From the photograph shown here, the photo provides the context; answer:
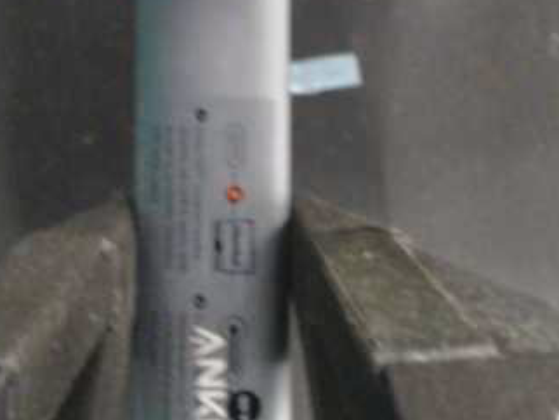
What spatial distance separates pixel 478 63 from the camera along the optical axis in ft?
0.785

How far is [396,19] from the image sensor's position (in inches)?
9.46

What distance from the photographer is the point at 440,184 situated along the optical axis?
0.237 metres

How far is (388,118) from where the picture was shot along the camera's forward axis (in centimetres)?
23.8

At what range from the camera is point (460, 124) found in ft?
0.781

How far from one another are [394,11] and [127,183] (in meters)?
0.069

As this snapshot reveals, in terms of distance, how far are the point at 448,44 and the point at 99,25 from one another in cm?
7.6

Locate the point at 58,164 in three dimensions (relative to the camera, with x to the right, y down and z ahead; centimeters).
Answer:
(-4.8, -1.0, 23.8)

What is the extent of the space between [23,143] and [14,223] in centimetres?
1.8

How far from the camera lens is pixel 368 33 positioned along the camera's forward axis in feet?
0.787

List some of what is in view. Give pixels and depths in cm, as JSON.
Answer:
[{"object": "hub", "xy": [212, 157], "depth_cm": 15.5}]

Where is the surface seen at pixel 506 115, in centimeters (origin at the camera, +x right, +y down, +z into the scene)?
(4.8, -2.0, 23.8)

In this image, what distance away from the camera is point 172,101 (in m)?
0.155

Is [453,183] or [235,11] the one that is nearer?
[235,11]

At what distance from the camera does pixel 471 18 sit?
24.0cm
